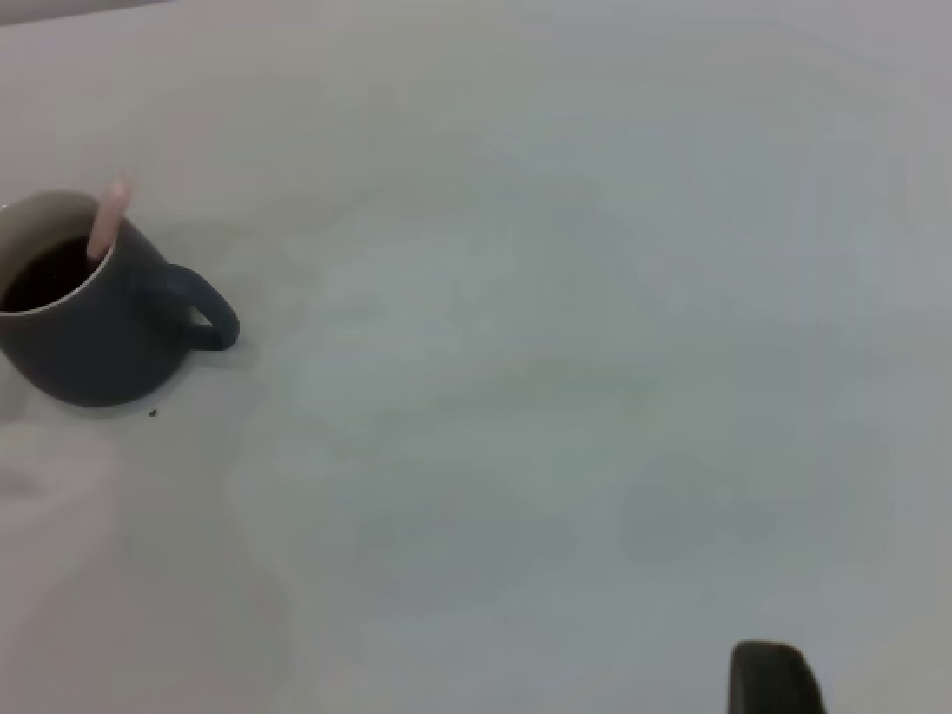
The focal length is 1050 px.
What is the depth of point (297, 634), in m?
0.499
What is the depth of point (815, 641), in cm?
47.7
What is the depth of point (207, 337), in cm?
57.7
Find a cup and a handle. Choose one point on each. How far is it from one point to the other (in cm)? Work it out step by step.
Cup: pixel (101, 343), depth ≈ 52.3 cm
Handle: pixel (179, 282), depth ≈ 53.9 cm
Gap across the image ≈ 4.6 cm
Depth gap = 53.9 − 52.3 = 1.6 cm
Total distance = √(gap across the image² + depth gap²) = √(4.6² + 1.6²) = 4.9 cm
